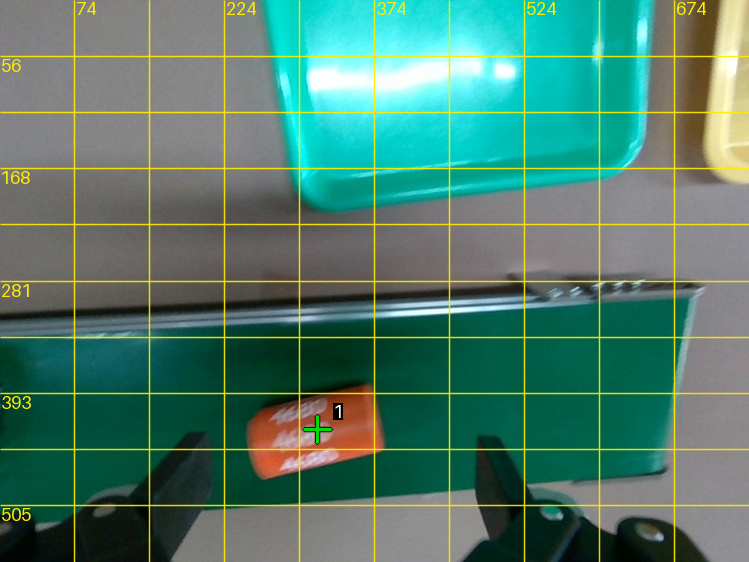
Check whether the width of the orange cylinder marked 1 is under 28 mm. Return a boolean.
False
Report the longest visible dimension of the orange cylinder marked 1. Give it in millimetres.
About 88 mm.
